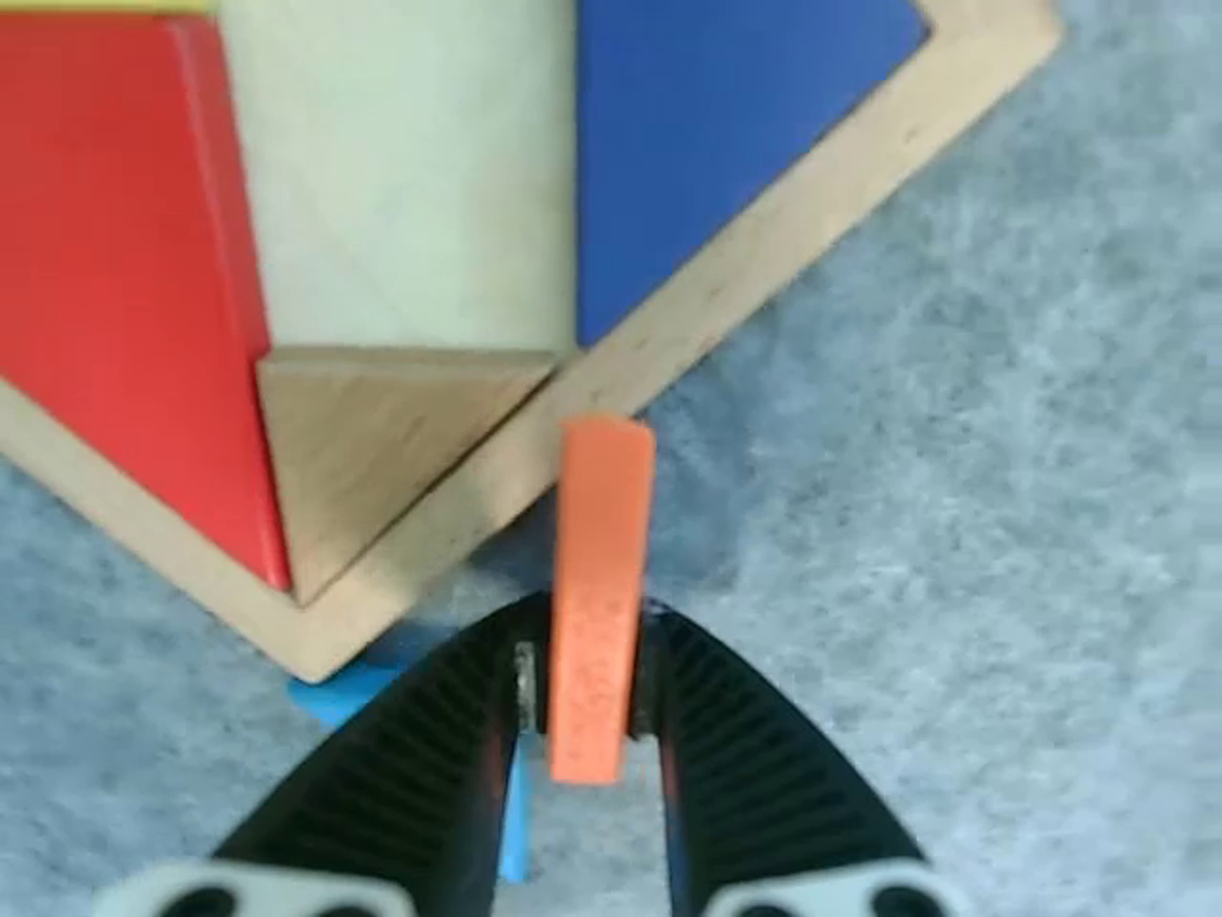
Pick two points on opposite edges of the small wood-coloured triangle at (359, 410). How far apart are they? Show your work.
Actual span ≈ 2.2 cm
Opposite edges: (300, 348), (430, 483)
Span in pixels = √((430 − 300)² + (483 − 348)²) = 187 px
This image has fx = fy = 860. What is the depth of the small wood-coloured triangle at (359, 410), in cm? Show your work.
Distance = focal length × actual span ÷ span in pixels = 860 × 2.2 ÷ 187 = 10.1 cm
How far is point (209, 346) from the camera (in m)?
0.101
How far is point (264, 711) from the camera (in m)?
0.134
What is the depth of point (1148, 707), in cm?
12.9
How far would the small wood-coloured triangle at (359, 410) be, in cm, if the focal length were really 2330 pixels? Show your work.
Distance = focal length × actual span ÷ span in pixels = 2330 × 2.2 ÷ 187 = 27.4 cm
